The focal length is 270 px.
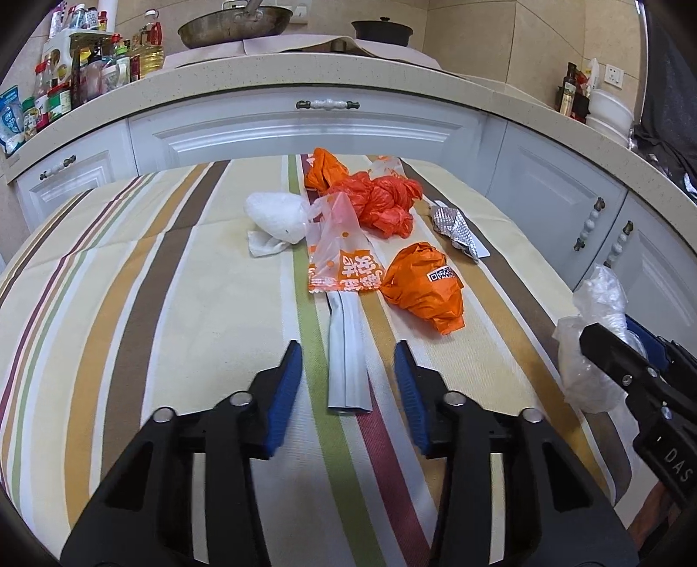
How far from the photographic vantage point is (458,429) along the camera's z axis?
0.210 feet

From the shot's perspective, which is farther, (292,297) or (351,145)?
(351,145)

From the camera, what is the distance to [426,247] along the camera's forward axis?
158mm

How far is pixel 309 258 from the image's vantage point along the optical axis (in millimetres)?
200

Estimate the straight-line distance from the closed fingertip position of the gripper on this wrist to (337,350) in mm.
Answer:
7

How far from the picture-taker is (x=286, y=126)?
1.435 feet

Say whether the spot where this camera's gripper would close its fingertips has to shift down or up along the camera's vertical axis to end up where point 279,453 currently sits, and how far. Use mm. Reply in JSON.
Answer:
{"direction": "down", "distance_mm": 42}

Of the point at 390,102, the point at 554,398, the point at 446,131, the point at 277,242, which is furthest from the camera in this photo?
the point at 446,131

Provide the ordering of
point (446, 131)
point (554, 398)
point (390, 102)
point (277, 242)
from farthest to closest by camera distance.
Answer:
point (446, 131) → point (390, 102) → point (277, 242) → point (554, 398)

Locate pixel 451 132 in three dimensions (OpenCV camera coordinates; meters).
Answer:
(0.245, -0.356, 0.539)

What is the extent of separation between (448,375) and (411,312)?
0.048 metres

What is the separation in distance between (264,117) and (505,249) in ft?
1.470

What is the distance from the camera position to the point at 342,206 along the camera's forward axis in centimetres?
17.7

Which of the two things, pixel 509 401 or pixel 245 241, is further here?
pixel 245 241

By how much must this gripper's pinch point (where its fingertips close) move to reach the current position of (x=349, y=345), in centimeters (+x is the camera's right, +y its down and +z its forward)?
(0.0, -0.2, 0.5)

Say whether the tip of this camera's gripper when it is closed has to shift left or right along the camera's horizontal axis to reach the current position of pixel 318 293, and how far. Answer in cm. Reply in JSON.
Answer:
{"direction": "left", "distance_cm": 2.0}

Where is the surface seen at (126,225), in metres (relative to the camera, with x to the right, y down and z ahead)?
(-0.254, -0.065, 0.224)

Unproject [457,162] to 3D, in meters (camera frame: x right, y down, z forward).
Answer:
(0.278, -0.308, 0.603)

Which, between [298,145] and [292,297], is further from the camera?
[298,145]

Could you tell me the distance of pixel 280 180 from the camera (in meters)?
0.312

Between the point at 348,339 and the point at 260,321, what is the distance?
0.056 meters

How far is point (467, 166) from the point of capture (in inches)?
24.45

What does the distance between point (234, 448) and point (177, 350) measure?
10.1cm

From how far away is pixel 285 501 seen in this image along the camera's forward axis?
0.274 ft

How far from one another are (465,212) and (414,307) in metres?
0.197

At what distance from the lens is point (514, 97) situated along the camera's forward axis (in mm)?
406

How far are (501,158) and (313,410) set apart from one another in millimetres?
683
